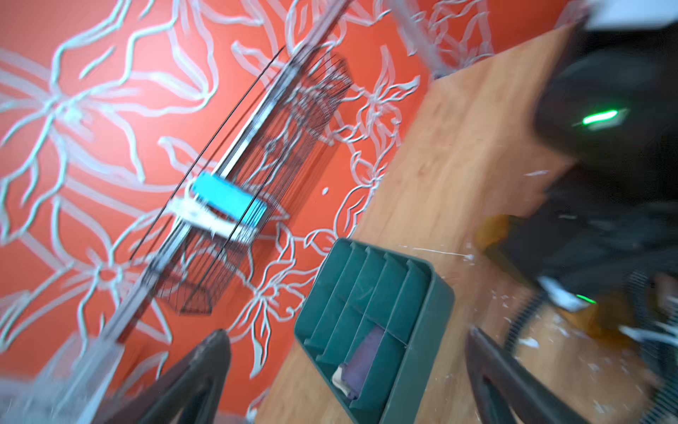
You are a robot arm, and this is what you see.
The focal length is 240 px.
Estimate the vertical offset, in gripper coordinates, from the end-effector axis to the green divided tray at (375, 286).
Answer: The TCP, moving up or down in the end effector's frame to center on the green divided tray at (375, 286), needs to go 24.2cm down.
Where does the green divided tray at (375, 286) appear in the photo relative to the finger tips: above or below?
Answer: In the photo, the green divided tray at (375, 286) is above the finger tips.
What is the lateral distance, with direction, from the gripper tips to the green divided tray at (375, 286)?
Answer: 6.4cm to the right to line up with the green divided tray at (375, 286).
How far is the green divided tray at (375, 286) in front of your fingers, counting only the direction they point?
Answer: About 27.6cm.
